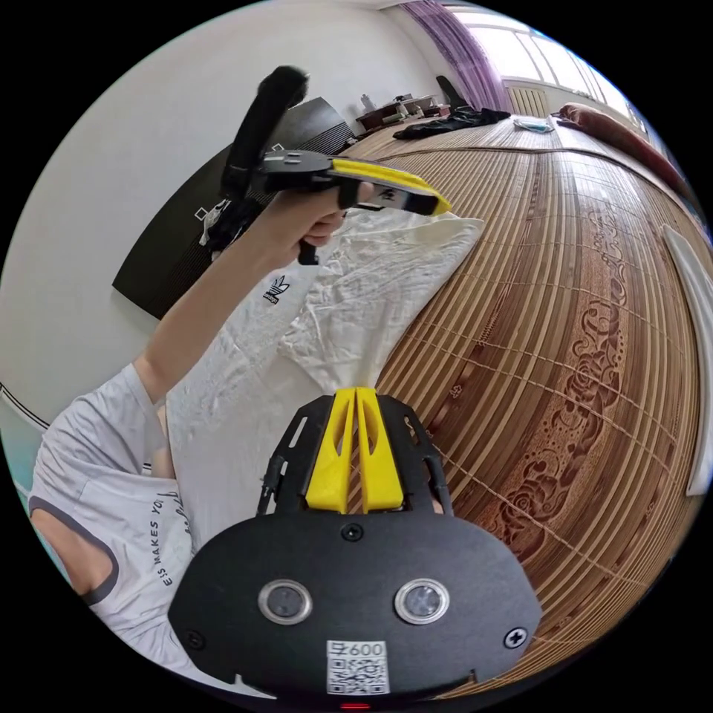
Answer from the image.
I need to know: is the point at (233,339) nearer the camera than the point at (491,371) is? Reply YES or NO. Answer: NO
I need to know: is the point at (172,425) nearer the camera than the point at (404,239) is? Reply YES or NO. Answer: NO
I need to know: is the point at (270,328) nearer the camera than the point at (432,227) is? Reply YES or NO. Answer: NO
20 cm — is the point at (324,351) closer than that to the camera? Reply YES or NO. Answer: NO
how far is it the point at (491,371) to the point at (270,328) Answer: 38.7 cm
